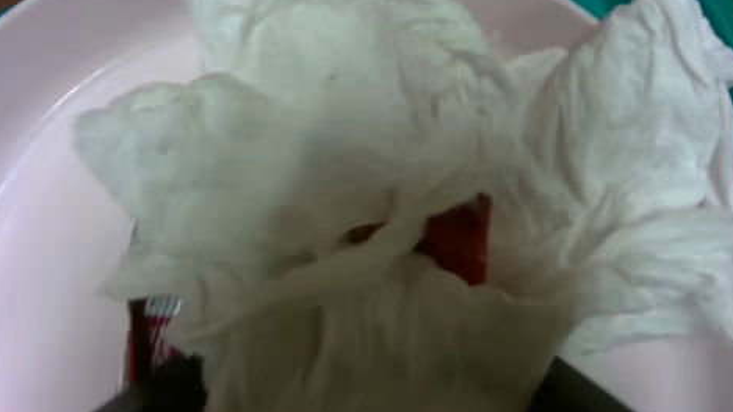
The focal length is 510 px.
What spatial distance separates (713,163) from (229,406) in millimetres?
93

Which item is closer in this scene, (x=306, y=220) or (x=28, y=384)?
(x=306, y=220)

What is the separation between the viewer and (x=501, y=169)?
92 mm

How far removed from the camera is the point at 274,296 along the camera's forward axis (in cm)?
8.7

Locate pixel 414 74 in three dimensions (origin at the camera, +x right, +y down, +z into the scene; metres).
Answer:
(0.009, -0.024, 0.093)

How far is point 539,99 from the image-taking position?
0.091 m

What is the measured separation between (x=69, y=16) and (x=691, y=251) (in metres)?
0.124

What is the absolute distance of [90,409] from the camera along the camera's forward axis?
113 mm

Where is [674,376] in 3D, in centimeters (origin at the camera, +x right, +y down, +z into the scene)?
(5.8, 3.2, 9.7)

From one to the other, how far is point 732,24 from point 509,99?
5.0cm

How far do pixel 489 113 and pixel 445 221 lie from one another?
0.069ft

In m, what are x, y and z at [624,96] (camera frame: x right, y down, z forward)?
(0.044, -0.019, 0.085)

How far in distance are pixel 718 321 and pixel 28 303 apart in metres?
0.134

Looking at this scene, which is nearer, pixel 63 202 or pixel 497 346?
pixel 497 346

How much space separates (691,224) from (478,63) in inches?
1.80

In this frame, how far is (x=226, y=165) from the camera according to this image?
0.298ft

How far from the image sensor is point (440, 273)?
0.088 metres

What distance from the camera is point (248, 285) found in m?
0.089

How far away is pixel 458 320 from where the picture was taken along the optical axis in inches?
3.40

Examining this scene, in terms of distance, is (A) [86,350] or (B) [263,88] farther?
(A) [86,350]

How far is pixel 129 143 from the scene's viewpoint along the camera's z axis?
91 mm
